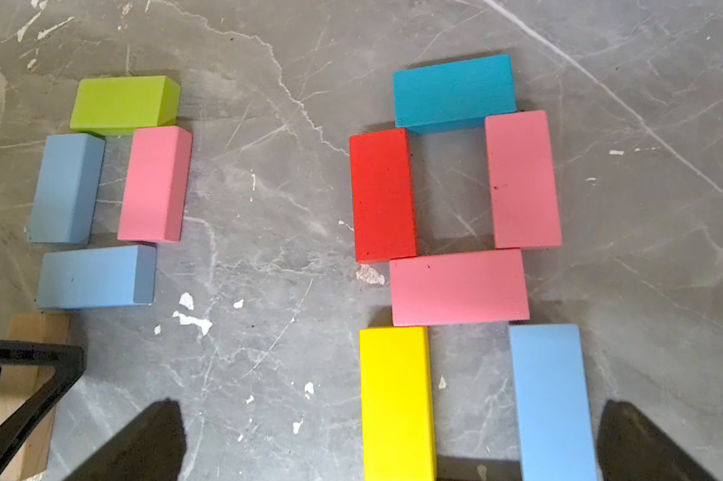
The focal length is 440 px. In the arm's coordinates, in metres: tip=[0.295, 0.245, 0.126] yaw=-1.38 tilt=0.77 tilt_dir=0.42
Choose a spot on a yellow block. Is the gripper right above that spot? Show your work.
Yellow block: at (398, 431)
Where the gripper would land: (436, 365)
Error right in the image ≈ -0.015 m
Error up in the image ≈ -0.024 m
Image right, in the arm's axes = (cos(yaw), sin(yaw)) = (cos(-1.38), sin(-1.38)) = (0.190, -0.982)
Image up, in the arm's axes = (-sin(yaw), cos(yaw)) = (0.982, 0.190)
Move = error right × image right + error up × image up = -0.015 × (0.190, -0.982) + (-0.024) × (0.982, 0.190) = (-0.026, 0.010) m
Goal = tip + move = (0.295, 0.245) + (-0.026, 0.010) = (0.269, 0.255) m
Length of the move = √((-0.026)² + 0.010²) = 0.028 m
Lined up (within 0.02 m)? 0.028 ≥ 0.02, so no
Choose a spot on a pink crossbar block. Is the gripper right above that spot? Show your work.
Pink crossbar block: at (470, 300)
Where the gripper would land: (436, 365)
Error right in the image ≈ 0.017 m
Error up in the image ≈ 0.027 m
Image right, in the arm's axes = (cos(yaw), sin(yaw)) = (cos(-1.38), sin(-1.38)) = (0.190, -0.982)
Image up, in the arm's axes = (-sin(yaw), cos(yaw)) = (0.982, 0.190)
Move = error right × image right + error up × image up = 0.017 × (0.190, -0.982) + 0.027 × (0.982, 0.190) = (0.030, -0.012) m
Goal = tip + move = (0.295, 0.245) + (0.030, -0.012) = (0.325, 0.233) m
Length of the move = √(0.030² + (-0.012)²) = 0.032 m
Lined up (within 0.02 m)? 0.032 ≥ 0.02, so no
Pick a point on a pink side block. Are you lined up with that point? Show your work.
Pink side block: at (523, 179)
Where the gripper would land: (436, 365)
Error right in the image ≈ 0.042 m
Error up in the image ≈ 0.077 m
Image right, in the arm's axes = (cos(yaw), sin(yaw)) = (cos(-1.38), sin(-1.38)) = (0.190, -0.982)
Image up, in the arm's axes = (-sin(yaw), cos(yaw)) = (0.982, 0.190)
Move = error right × image right + error up × image up = 0.042 × (0.190, -0.982) + 0.077 × (0.982, 0.190) = (0.084, -0.027) m
Goal = tip + move = (0.295, 0.245) + (0.084, -0.027) = (0.379, 0.218) m
Length of the move = √(0.084² + (-0.027)²) = 0.088 m
Lined up (within 0.02 m)? 0.088 ≥ 0.02, so no
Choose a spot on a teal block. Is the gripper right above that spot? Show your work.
Teal block: at (453, 93)
Where the gripper would land: (436, 365)
Error right in the image ≈ 0.013 m
Error up in the image ≈ 0.119 m
Image right, in the arm's axes = (cos(yaw), sin(yaw)) = (cos(-1.38), sin(-1.38)) = (0.190, -0.982)
Image up, in the arm's axes = (-sin(yaw), cos(yaw)) = (0.982, 0.190)
Move = error right × image right + error up × image up = 0.013 × (0.190, -0.982) + 0.119 × (0.982, 0.190) = (0.119, 0.010) m
Goal = tip + move = (0.295, 0.245) + (0.119, 0.010) = (0.414, 0.255) m
Length of the move = √(0.119² + 0.010²) = 0.119 m
Lined up (within 0.02 m)? 0.119 ≥ 0.02, so no
